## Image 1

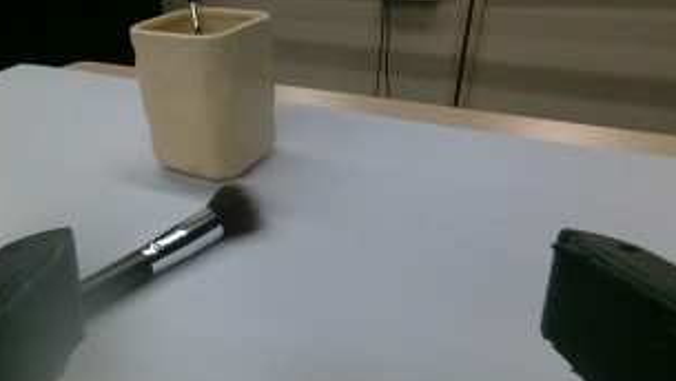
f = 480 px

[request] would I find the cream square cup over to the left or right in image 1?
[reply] left
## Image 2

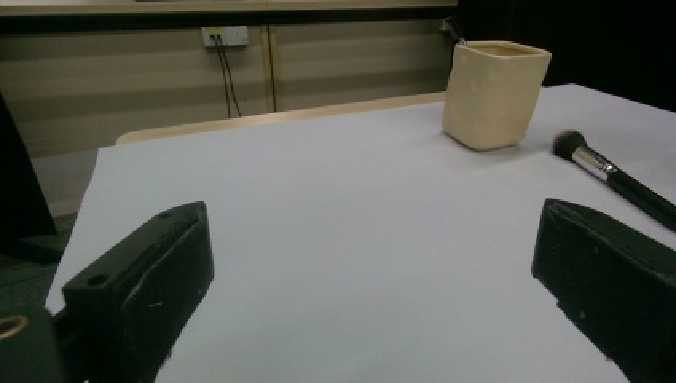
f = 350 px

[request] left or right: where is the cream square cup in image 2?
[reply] right
